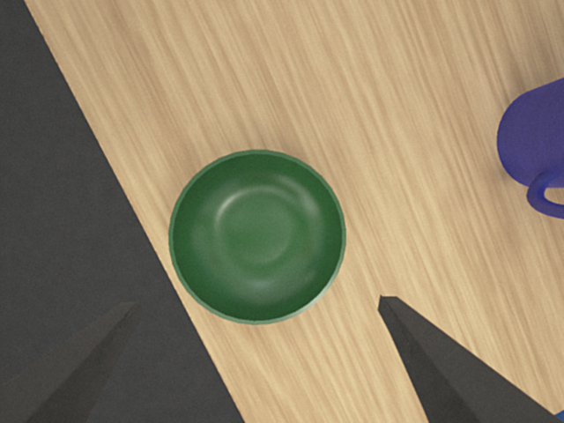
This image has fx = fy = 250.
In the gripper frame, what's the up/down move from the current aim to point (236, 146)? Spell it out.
Five centimetres up

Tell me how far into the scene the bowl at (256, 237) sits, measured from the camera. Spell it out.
Twenty centimetres

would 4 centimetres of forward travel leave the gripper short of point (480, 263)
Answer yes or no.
Yes

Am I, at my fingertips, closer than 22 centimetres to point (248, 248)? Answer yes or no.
Yes

